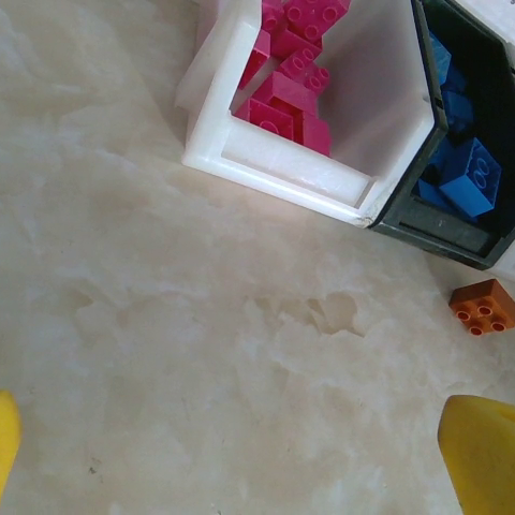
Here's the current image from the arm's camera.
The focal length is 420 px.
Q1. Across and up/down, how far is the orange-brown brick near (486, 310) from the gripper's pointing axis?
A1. 0.182 m to the right and 0.089 m down.

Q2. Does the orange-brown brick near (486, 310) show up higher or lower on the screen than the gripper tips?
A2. Higher.

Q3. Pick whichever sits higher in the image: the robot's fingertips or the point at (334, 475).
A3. The robot's fingertips.

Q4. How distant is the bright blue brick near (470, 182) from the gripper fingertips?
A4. Approx. 0.254 m.

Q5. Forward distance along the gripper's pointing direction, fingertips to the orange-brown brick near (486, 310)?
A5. Approx. 0.182 m.

